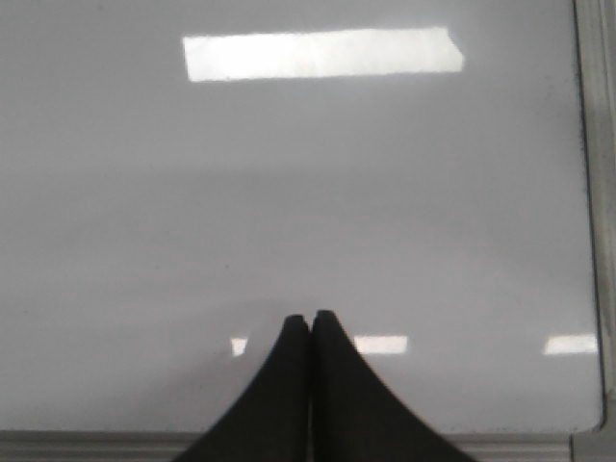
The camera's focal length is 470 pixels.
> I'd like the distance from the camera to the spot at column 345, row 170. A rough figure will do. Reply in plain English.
The depth of the spot at column 345, row 170 is 0.17 m.
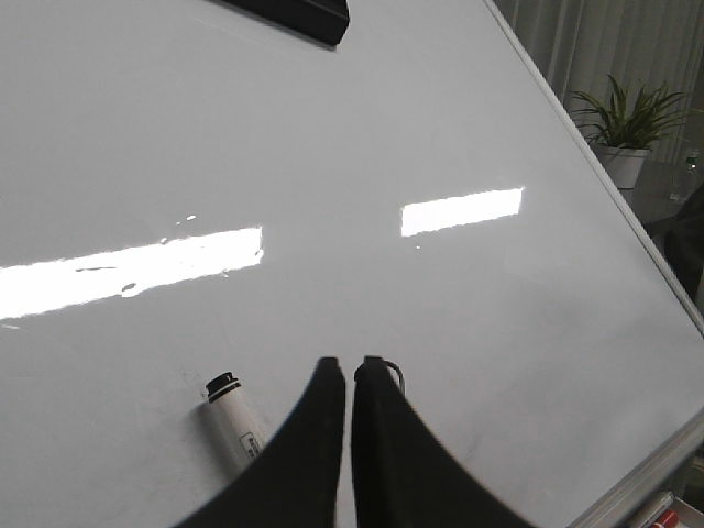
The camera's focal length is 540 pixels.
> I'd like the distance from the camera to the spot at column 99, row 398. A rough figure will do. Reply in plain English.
The depth of the spot at column 99, row 398 is 0.24 m.
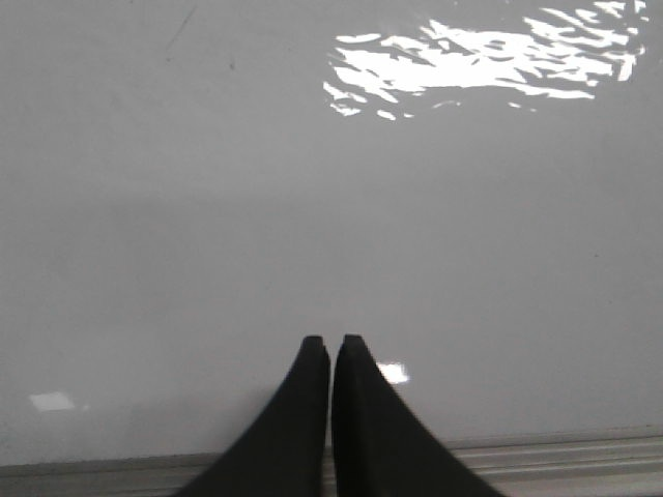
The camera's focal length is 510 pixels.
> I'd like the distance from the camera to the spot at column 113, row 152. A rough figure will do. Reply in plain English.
The depth of the spot at column 113, row 152 is 0.16 m.
